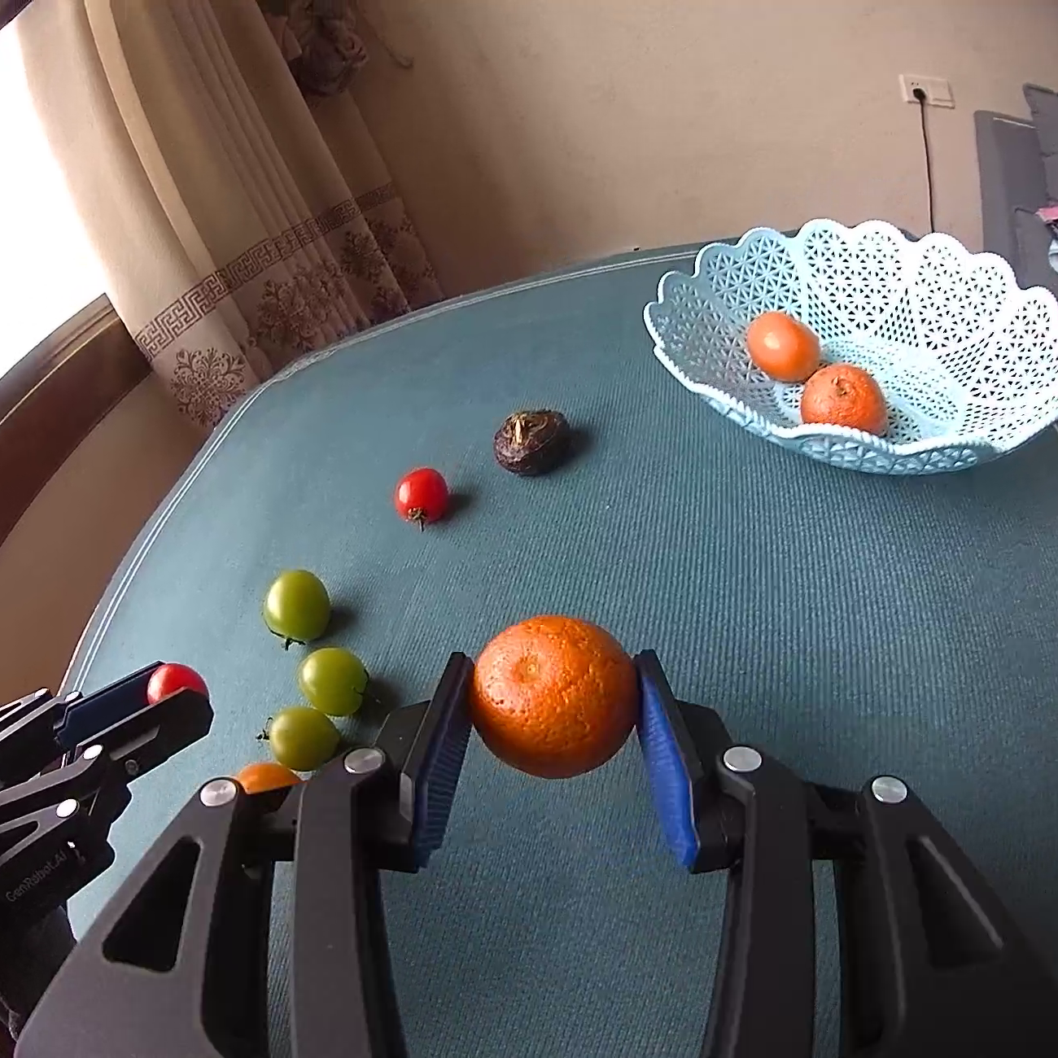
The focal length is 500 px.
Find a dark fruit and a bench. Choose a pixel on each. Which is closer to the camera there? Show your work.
Dark fruit: pixel (531, 442), depth ≈ 24.4 cm
Bench: pixel (843, 652), depth ≈ 14.4 cm
Compare the depths: 14.4 < 24.4
Answer: bench
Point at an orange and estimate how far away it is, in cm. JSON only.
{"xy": [554, 694], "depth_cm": 10.1}
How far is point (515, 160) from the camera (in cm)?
107.6
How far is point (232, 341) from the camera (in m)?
0.605
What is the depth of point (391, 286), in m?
1.033
